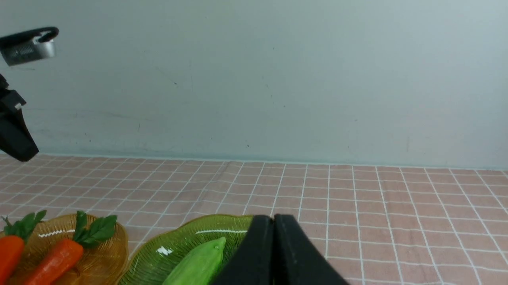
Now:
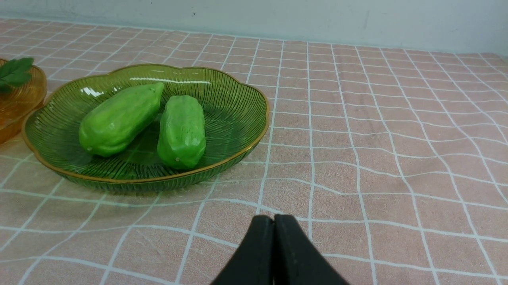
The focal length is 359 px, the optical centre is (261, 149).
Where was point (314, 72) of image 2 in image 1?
[362, 203]
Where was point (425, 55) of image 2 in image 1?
[471, 174]
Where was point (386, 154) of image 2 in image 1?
out of view
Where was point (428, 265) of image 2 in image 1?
out of view
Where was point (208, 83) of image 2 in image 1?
hidden
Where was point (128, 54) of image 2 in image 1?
[192, 192]
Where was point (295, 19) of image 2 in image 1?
[339, 146]
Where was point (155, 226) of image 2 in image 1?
out of view
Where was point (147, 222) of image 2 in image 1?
out of view
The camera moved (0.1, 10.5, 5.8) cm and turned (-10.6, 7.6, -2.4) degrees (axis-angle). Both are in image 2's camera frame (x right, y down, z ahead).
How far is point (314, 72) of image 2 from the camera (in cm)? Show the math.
Same point in image 1: (362, 203)
Lens distortion: small
With the camera's turn undone = (362, 203) rotated by (10.6, -7.6, 2.4) degrees = (310, 139)
Parallax in y = 139 − 72 = 67 px
Pixels from centre = 139 − 149 = -10 px
Depth = (focal length × move down − pixels from centre × move ahead) ÷ parallax = (359 × 10.5 − (-10) × 5.8) ÷ 67 = (3769.5 − (-58)) ÷ 67 = 3827.5 ÷ 67 = 57.1 cm
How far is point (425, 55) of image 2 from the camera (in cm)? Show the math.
Same point in image 1: (471, 174)
Lens distortion: small
With the camera's turn undone = (471, 174) rotated by (10.6, -7.6, 2.4) degrees = (412, 115)
Parallax in y = 115 − 55 = 60 px
Pixels from centre = 115 − 149 = -34 px
Depth = (focal length × move down − pixels from centre × move ahead) ÷ parallax = (359 × 10.5 − (-34) × 5.8) ÷ 60 = (3769.5 − (-197.2)) ÷ 60 = 3966.7 ÷ 60 = 66.1 cm
